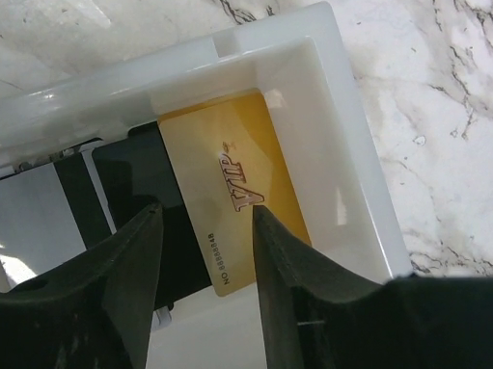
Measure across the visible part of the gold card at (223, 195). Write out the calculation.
Physical span ≈ 5.1 cm
Opposite edges: (186, 207), (287, 175)
Apparent span = √((287 − 186)² + (207 − 175)²) = 106 px
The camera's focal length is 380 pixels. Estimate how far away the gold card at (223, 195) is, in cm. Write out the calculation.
Depth = focal length × physical span / apparent span = 380 × 5.1 / 106 = 18.3 cm
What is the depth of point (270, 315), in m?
0.101
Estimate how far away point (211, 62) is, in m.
0.112
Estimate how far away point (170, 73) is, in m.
0.111
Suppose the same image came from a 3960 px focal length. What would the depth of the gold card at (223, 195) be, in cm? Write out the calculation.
Depth = focal length × physical span / apparent span = 3960 × 5.1 / 106 = 190.5 cm
